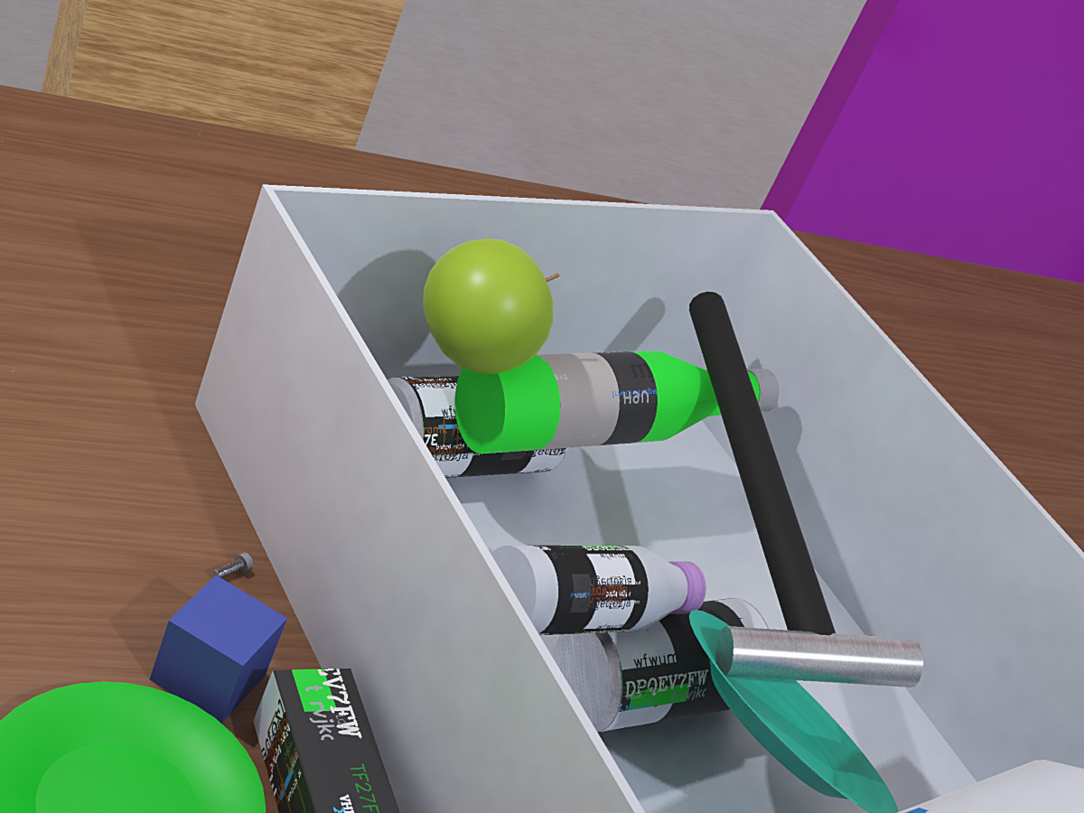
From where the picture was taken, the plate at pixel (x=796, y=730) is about 942 mm away.
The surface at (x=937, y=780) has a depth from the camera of 1046 mm.
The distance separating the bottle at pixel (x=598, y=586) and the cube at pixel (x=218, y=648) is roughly 201 mm.
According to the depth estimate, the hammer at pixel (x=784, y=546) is 964 mm from the camera.
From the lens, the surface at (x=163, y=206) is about 1243 mm away.
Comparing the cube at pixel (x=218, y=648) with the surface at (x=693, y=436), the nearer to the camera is the cube at pixel (x=218, y=648).
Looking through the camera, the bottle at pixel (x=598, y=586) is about 893 mm away.
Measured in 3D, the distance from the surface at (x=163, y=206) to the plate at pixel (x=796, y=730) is 616 mm.
